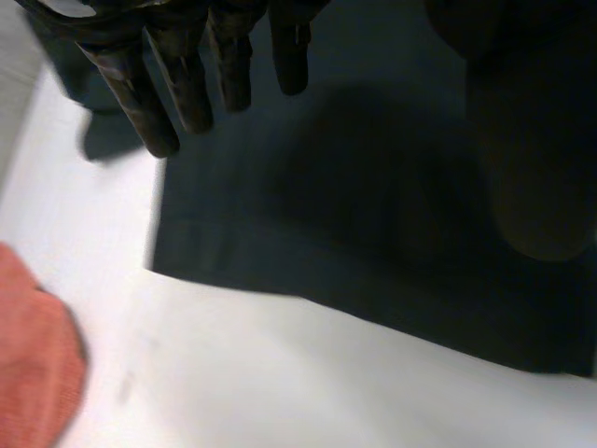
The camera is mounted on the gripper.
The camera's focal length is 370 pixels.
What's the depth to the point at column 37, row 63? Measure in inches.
26.3 inches
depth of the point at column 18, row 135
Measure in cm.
64.7 centimeters
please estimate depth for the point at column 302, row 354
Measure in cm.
20.8 centimeters
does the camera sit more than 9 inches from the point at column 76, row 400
yes
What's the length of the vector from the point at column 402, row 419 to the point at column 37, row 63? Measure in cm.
82.6 centimeters
